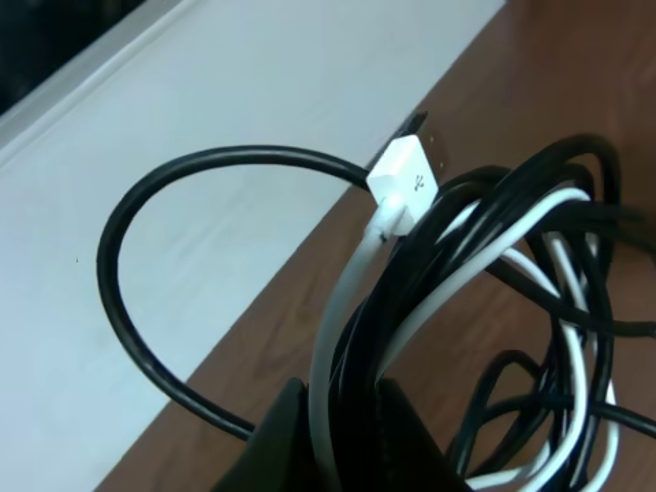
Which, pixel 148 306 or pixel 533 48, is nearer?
pixel 148 306

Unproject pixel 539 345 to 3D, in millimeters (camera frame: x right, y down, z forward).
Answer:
(219, 102, 449)

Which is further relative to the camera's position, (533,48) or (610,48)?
(533,48)

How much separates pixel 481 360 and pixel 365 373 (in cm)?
43.0

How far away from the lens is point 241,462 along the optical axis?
0.062m

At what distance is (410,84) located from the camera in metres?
0.787

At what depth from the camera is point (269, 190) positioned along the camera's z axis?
652 mm

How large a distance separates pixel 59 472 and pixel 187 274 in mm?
289

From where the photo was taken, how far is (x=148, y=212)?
546mm

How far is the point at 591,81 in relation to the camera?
655mm

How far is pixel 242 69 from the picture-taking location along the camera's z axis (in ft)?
1.885

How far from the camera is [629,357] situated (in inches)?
15.88

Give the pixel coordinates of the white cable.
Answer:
(343,295)

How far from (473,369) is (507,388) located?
1.56 inches

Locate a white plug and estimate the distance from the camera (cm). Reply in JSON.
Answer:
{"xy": [402, 181], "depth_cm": 8.5}

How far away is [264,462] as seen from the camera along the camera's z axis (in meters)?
0.061

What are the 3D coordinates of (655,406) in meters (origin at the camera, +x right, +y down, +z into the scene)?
(0.284, 0.139, 0.371)

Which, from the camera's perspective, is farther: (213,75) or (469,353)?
(213,75)

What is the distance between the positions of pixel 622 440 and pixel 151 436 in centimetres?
55.7
